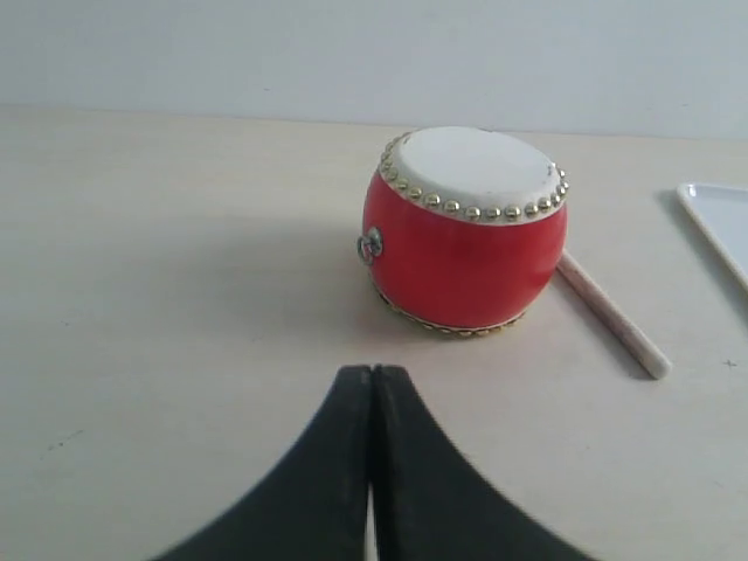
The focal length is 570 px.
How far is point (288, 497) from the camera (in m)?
0.07
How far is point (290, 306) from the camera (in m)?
0.41
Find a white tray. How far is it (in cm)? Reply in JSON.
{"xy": [718, 207], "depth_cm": 59.7}
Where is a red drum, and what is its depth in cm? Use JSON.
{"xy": [461, 244], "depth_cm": 34.5}
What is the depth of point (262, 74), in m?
0.65
